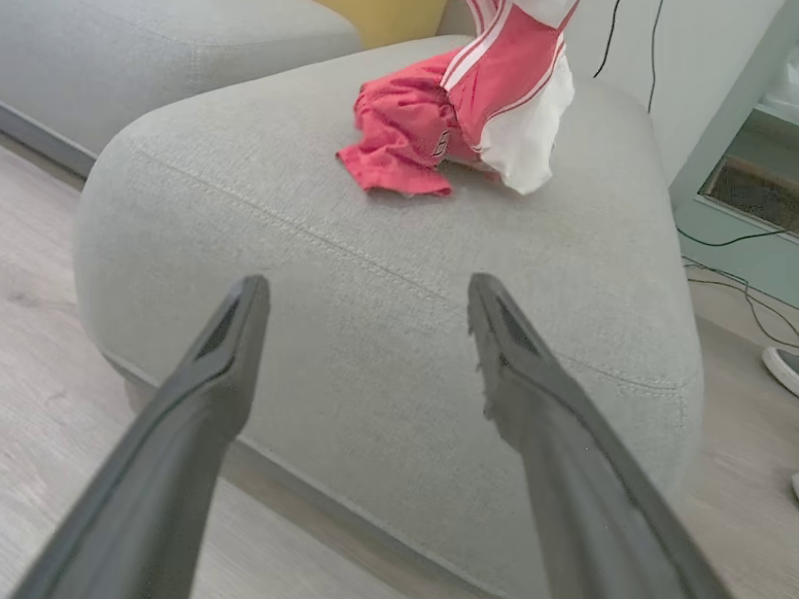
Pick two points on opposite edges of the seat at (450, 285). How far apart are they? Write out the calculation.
Actual size ≈ 51.2 cm
Edges: (149, 112), (700, 429)
Size in pixels = √((700 − 149)² + (429 − 112)²) = 636 px
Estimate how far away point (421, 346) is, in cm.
34.8
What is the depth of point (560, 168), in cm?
52.8
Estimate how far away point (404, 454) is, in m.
0.378
